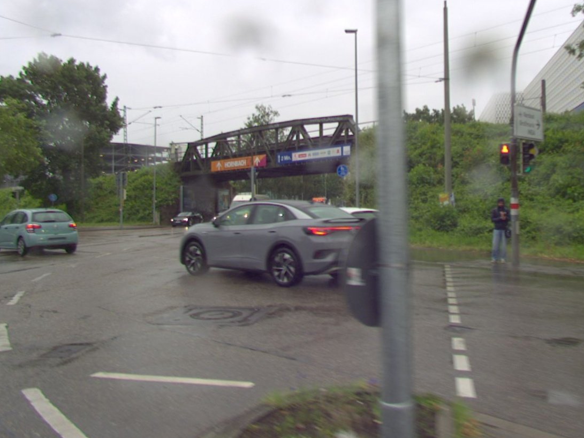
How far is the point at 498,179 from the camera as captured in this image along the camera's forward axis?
78.5 ft

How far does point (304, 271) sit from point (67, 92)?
53.7m

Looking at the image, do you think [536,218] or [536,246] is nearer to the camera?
[536,246]

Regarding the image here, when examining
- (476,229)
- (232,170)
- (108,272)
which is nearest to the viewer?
(108,272)

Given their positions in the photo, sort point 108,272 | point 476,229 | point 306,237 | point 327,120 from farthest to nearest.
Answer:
1. point 327,120
2. point 476,229
3. point 108,272
4. point 306,237

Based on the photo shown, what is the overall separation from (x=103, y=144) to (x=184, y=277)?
4928cm

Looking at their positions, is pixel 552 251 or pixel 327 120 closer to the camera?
pixel 552 251

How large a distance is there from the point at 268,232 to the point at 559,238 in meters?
10.7

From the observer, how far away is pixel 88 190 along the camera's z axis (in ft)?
206

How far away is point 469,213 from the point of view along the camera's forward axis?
2189 centimetres

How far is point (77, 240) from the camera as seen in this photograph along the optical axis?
17807mm

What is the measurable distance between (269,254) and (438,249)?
997cm

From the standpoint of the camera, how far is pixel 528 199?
2219 cm

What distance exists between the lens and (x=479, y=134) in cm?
2980

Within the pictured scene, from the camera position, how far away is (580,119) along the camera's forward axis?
25.8 meters

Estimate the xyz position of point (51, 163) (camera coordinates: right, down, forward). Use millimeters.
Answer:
(-23973, -5499, 55960)

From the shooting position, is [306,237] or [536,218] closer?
[306,237]

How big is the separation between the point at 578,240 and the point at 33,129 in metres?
54.1

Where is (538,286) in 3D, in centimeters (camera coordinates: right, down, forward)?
(814, 219, 1705)

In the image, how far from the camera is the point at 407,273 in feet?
39.4

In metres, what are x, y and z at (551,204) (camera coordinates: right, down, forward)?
(10.41, -0.55, 20.53)

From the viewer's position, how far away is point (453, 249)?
17848 millimetres

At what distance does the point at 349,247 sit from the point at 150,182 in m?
50.7
